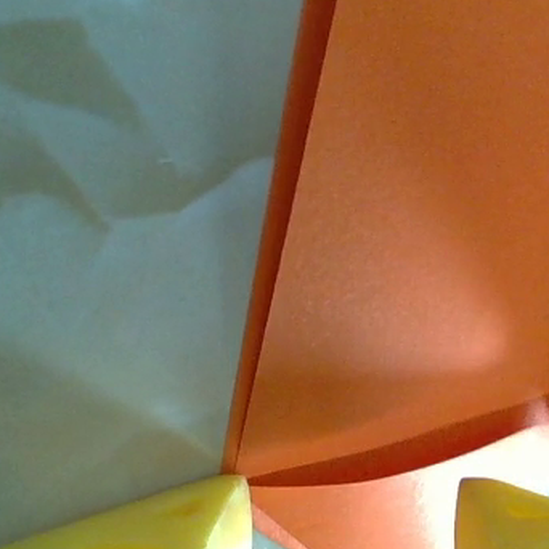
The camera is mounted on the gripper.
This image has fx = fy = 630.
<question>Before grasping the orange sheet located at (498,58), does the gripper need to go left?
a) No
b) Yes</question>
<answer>a</answer>
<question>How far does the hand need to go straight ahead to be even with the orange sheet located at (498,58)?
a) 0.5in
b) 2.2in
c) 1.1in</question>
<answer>c</answer>
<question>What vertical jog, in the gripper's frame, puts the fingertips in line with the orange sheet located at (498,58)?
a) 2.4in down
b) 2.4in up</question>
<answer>b</answer>
